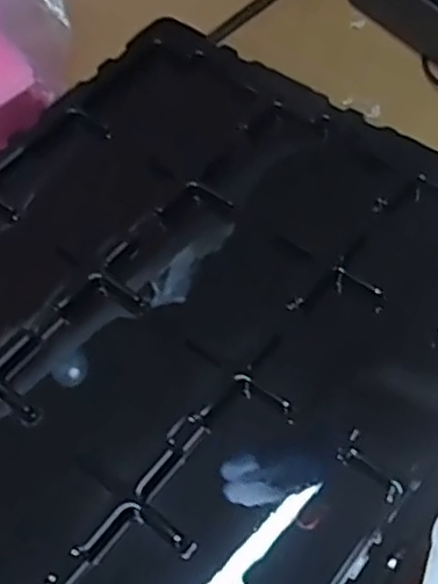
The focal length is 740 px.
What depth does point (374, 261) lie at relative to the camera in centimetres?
48.0

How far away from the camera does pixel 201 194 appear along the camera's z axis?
455 mm

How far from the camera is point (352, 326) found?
0.490 m

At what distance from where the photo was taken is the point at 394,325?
486mm

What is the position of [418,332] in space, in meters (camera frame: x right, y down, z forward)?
(0.132, 0.027, 0.482)

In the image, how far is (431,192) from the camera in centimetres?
43.8

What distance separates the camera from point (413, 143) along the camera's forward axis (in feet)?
1.469

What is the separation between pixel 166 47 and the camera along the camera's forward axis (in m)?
0.516

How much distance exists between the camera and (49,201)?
0.512 metres

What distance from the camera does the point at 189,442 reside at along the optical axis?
0.376 metres
